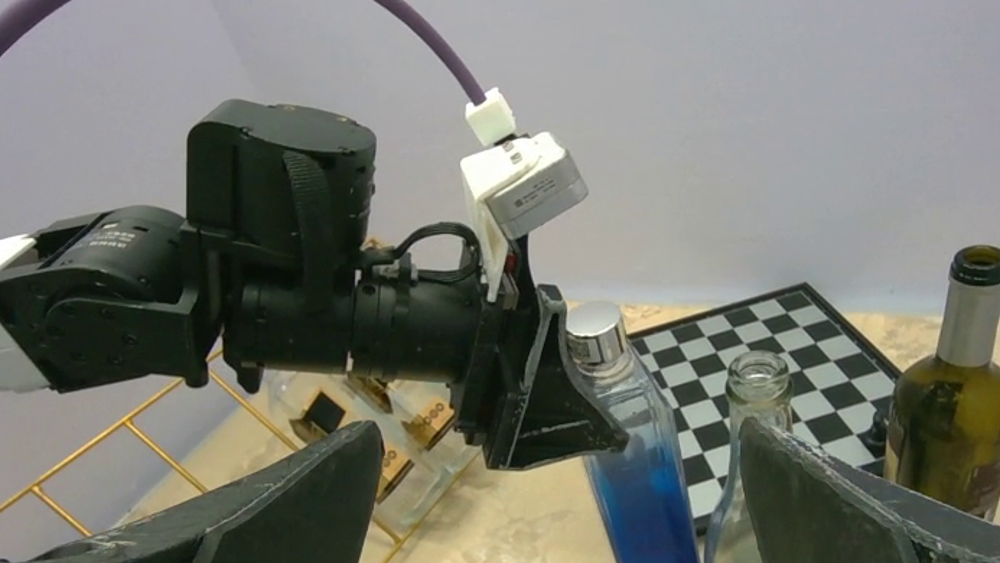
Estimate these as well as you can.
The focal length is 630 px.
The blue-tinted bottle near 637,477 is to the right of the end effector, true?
yes
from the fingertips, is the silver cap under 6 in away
no
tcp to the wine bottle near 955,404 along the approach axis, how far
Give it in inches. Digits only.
6.2
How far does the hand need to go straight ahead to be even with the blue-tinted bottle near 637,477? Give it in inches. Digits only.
5.1
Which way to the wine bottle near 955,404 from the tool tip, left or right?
right
